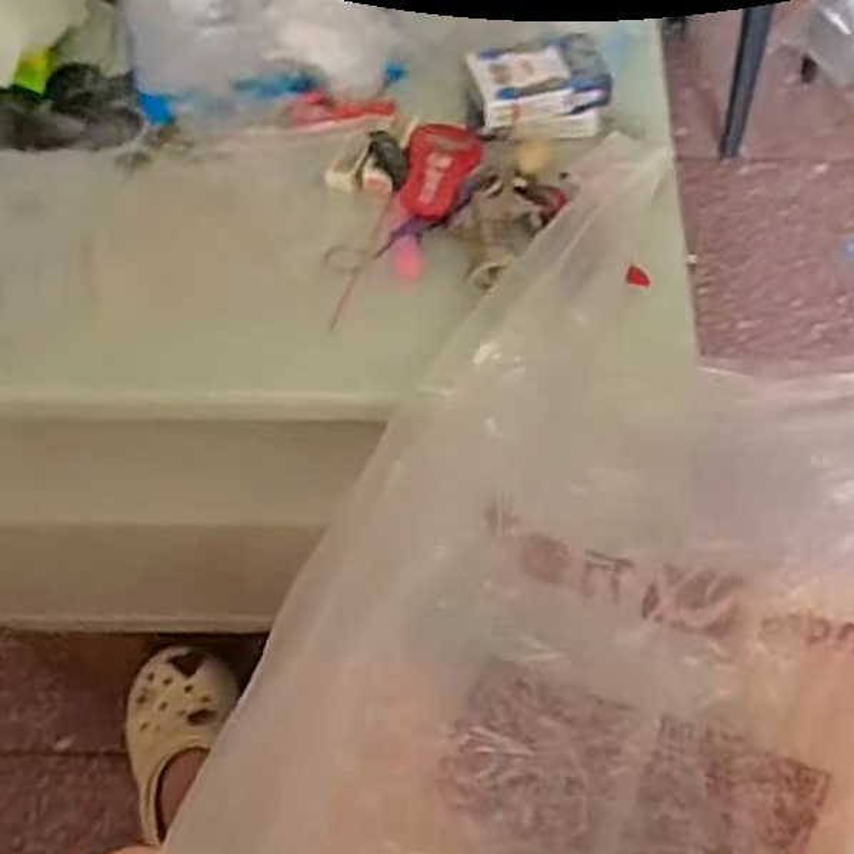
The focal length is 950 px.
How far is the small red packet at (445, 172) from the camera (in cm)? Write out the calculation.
Opposite edges: (436, 123), (436, 221)
Real size ≈ 6.3 cm
Size in pixels = 221 - 123 = 98 px
Distance from the camera = focal length · real size / size in pixels = 950 · 6.3 / 98 = 61.1 cm
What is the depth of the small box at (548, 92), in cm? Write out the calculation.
Opposite edges: (466, 83), (612, 83)
Real size ≈ 9.8 cm
Size in pixels = 612 - 466 = 146 px
Distance from the camera = focal length · real size / size in pixels = 950 · 9.8 / 146 = 63.8 cm
